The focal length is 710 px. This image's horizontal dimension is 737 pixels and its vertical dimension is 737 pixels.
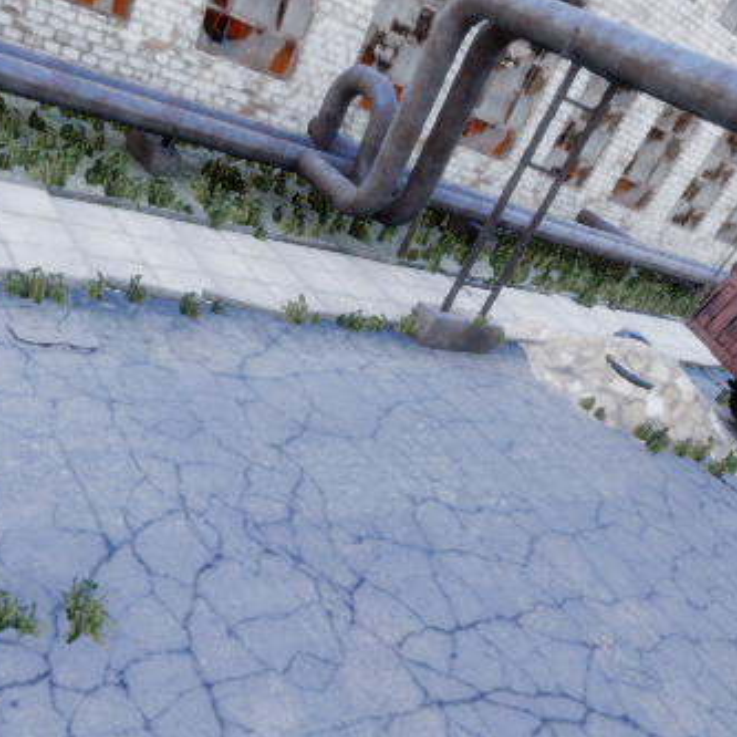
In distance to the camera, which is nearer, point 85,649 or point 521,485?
point 85,649

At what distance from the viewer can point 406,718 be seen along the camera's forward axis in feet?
17.7

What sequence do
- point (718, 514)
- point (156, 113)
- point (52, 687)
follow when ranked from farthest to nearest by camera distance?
1. point (156, 113)
2. point (718, 514)
3. point (52, 687)

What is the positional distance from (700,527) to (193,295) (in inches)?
327

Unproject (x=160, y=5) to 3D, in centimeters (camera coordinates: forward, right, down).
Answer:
(1685, -484, -821)

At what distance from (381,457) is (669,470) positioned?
6.35 metres

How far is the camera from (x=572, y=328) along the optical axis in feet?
58.8

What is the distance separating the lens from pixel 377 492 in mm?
7998

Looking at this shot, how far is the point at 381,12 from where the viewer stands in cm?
3928

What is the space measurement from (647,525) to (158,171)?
33.1ft

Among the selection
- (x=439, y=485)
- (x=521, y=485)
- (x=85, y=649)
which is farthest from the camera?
(x=521, y=485)

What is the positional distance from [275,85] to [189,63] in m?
2.45

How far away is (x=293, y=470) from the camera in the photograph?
7.66 metres

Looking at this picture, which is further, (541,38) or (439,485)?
(541,38)

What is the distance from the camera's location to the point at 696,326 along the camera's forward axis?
15.9m

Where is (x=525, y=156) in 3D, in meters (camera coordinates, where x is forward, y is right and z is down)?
(11.50, 2.37, -3.20)

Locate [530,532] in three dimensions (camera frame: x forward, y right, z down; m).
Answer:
(8.71, 1.96, 2.05)

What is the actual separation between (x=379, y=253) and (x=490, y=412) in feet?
20.4

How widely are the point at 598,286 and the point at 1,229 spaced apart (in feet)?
58.2

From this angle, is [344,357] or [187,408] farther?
[344,357]

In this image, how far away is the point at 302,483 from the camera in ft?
24.7

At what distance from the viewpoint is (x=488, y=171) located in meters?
25.3

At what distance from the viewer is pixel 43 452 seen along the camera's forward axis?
6194 mm
